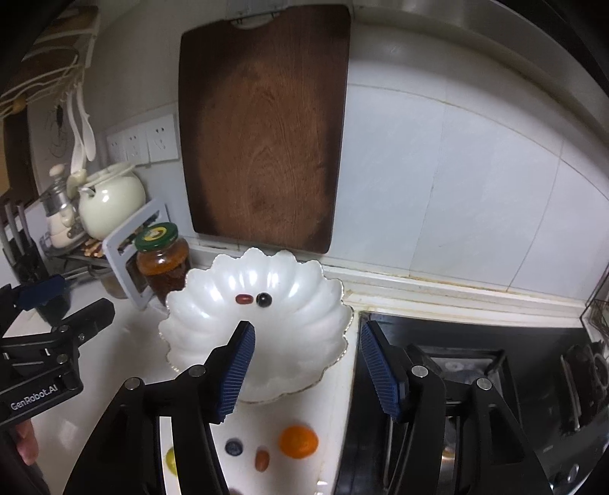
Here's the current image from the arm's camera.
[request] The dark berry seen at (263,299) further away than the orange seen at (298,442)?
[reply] Yes.
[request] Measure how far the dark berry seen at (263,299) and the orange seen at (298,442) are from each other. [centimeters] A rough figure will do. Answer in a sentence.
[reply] The Euclidean distance from the dark berry seen at (263,299) to the orange seen at (298,442) measures 24 cm.
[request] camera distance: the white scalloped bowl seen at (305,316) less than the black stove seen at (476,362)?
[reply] No.
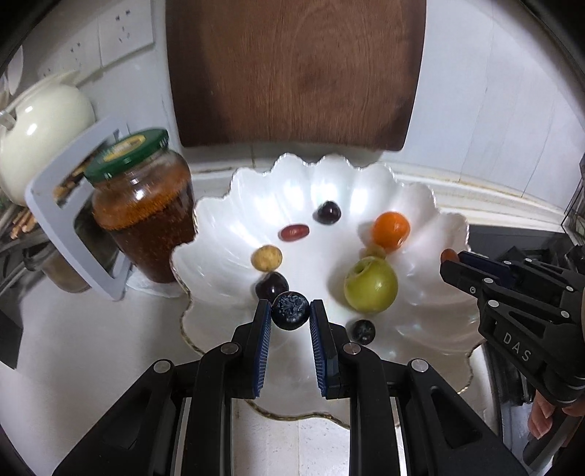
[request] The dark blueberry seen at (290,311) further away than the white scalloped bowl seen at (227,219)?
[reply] No.
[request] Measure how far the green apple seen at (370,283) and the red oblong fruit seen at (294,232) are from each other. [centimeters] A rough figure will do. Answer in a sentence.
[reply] The Euclidean distance from the green apple seen at (370,283) to the red oblong fruit seen at (294,232) measures 11 cm.
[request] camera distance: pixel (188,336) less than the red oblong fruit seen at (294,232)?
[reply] Yes.
